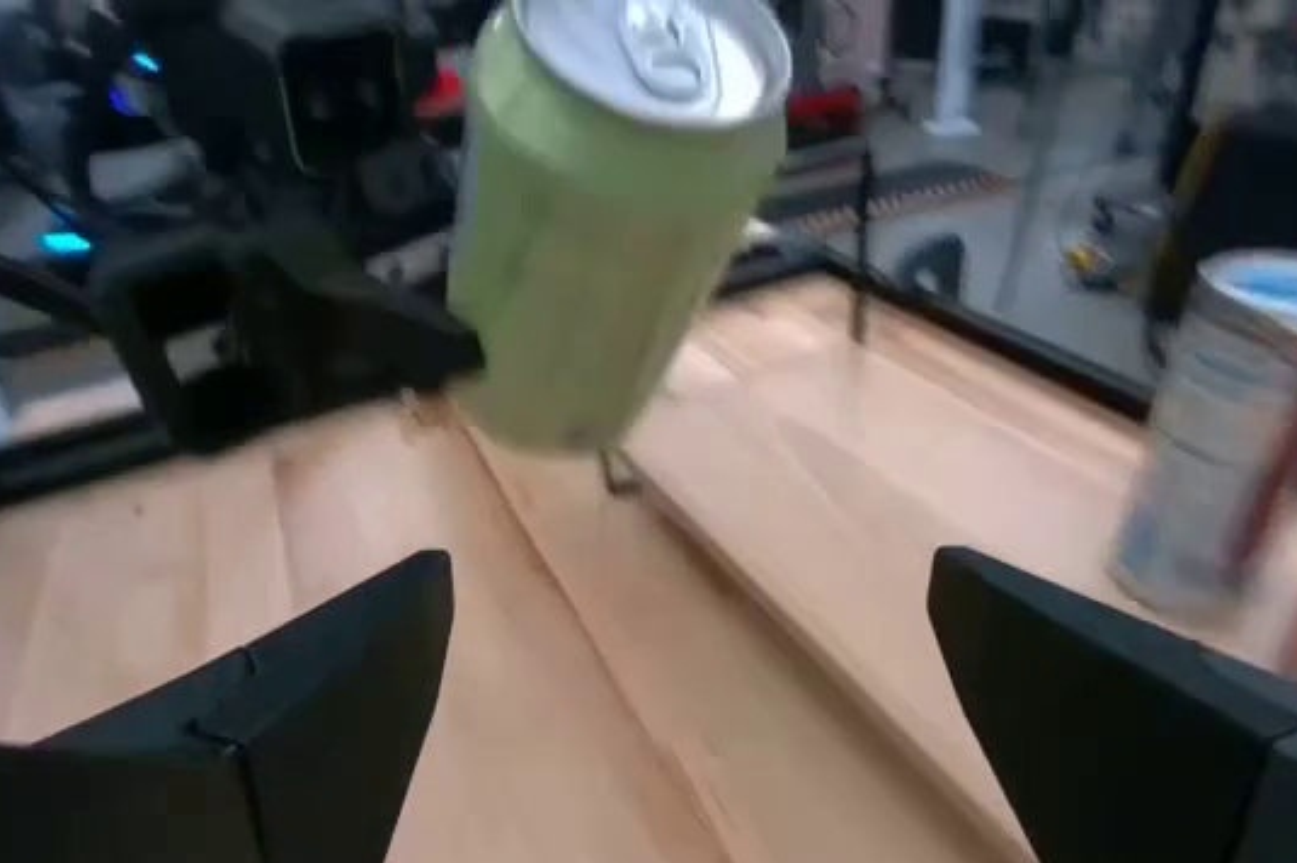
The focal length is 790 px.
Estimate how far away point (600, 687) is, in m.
0.373
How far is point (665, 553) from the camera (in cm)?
44.9
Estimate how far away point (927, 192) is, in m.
3.609
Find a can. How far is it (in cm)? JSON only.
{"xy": [624, 105], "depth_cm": 13.5}
